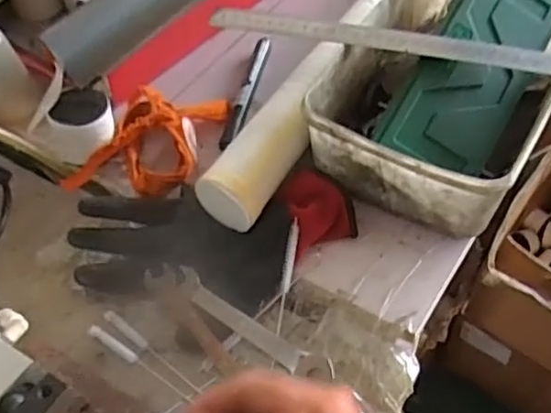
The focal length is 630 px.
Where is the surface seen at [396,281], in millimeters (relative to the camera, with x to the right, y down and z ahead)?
(93, 58, 472)

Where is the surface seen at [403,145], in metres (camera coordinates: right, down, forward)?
(0.101, -0.047, 0.488)

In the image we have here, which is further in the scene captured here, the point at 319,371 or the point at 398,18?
the point at 398,18

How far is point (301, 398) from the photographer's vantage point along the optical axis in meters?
0.314

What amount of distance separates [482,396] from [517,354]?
0.159m

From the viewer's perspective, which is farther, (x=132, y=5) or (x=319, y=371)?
(x=132, y=5)

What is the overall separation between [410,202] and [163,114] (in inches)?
9.01

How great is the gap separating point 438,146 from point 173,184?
217 millimetres

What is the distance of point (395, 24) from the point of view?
23.74 inches

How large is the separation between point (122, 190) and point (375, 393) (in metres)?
0.282

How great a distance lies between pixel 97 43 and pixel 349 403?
37.2 cm

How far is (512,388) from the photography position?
3.495 ft

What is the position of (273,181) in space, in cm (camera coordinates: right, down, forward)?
(0.0, -1.9, 50.5)

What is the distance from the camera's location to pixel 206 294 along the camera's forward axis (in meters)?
0.471

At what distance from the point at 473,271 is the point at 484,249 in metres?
0.044

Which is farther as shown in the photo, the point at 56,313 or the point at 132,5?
the point at 132,5

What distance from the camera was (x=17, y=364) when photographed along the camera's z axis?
0.420 metres

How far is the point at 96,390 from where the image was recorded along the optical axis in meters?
0.442

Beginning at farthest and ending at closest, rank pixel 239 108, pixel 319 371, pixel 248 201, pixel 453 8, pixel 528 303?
pixel 528 303 → pixel 239 108 → pixel 453 8 → pixel 248 201 → pixel 319 371

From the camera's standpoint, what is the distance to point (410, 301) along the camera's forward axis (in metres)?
0.462

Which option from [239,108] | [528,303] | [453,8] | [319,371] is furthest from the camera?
[528,303]

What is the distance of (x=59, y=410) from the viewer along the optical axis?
39.5cm

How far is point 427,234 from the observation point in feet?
1.629
